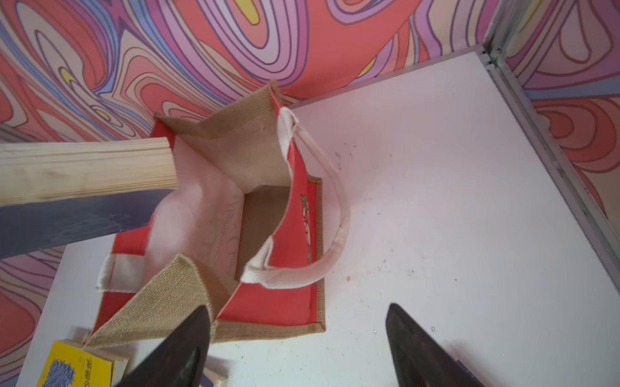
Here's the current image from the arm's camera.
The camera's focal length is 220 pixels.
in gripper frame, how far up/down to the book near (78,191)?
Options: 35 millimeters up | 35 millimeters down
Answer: 35 millimeters up
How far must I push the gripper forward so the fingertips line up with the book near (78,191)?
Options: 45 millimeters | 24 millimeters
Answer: 45 millimeters
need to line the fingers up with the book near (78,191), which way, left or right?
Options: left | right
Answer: left
